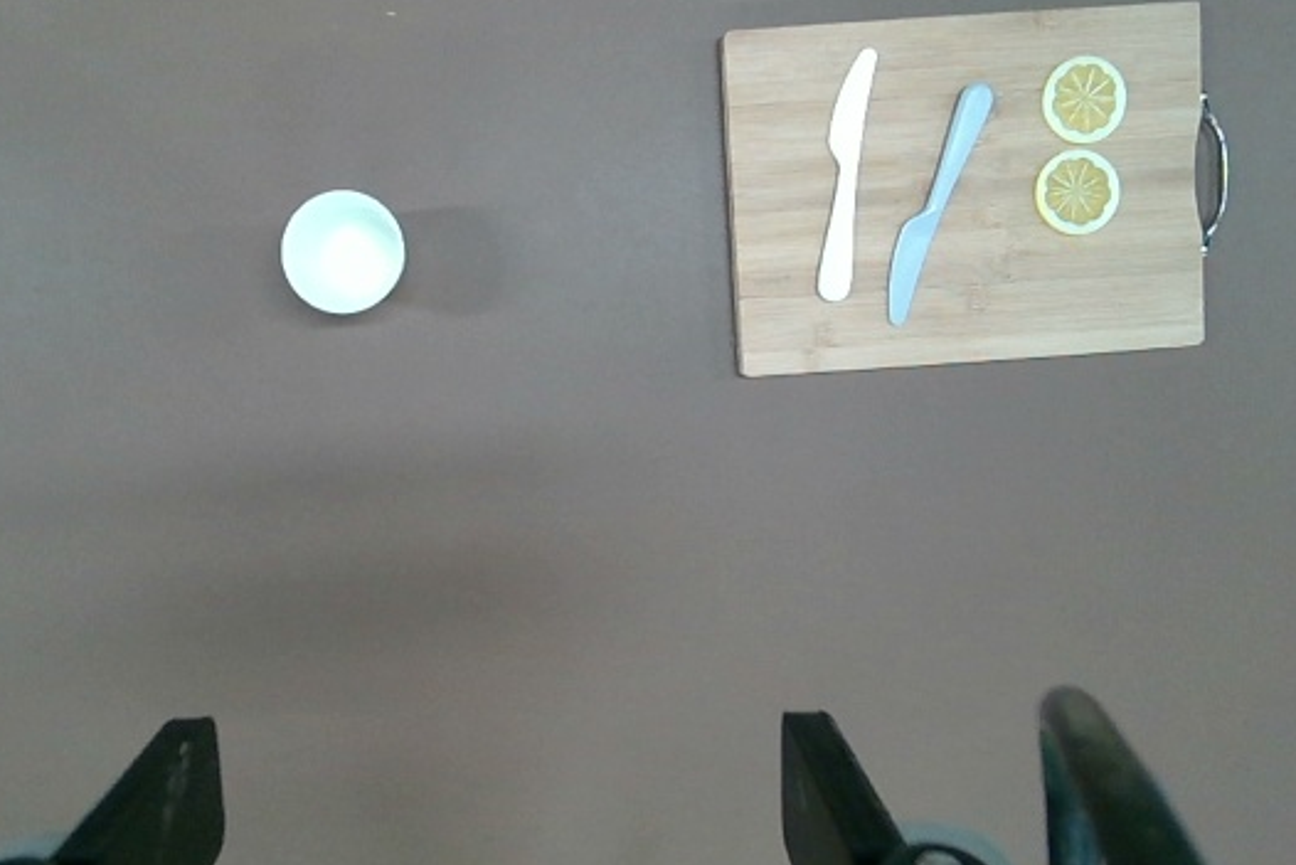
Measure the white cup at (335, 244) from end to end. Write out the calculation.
Actual size ≈ 7.7 cm
Edges: (299, 208), (386, 295)
Size in the image = √((386 - 299)² + (295 - 208)²) = 123 px
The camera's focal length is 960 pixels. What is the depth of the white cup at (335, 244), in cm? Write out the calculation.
Distance from the camera = focal length · actual size / size in the image = 960 · 7.7 / 123 = 60.1 cm
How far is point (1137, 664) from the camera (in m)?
0.697
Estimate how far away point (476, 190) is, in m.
0.672
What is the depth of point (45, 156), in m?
0.671
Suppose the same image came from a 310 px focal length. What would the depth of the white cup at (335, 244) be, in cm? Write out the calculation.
Distance from the camera = focal length · actual size / size in the image = 310 · 7.7 / 123 = 19.4 cm
